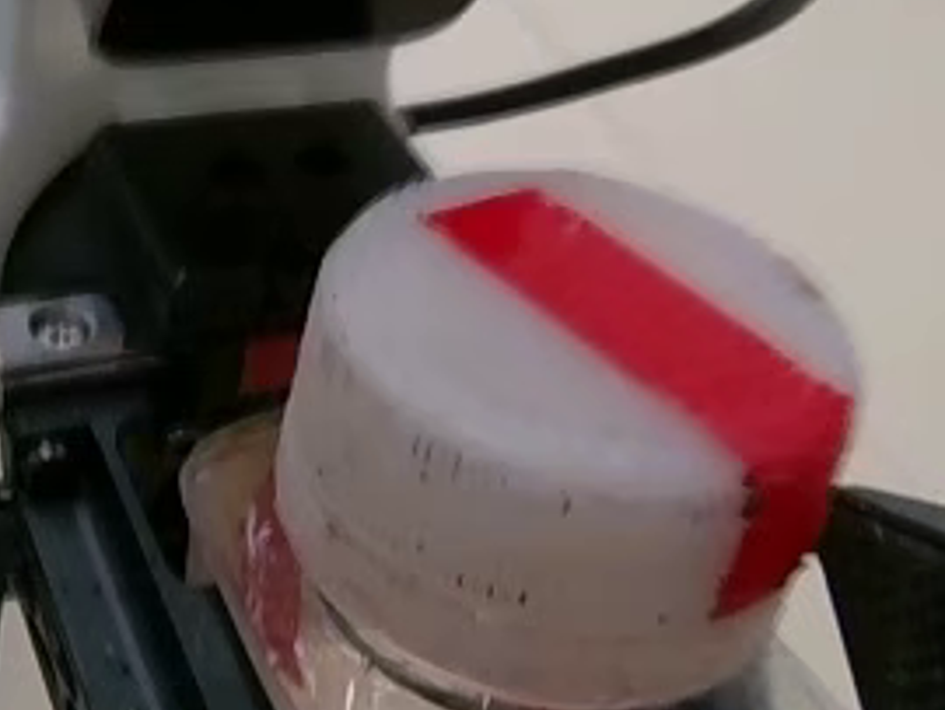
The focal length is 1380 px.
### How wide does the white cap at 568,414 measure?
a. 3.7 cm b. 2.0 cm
a

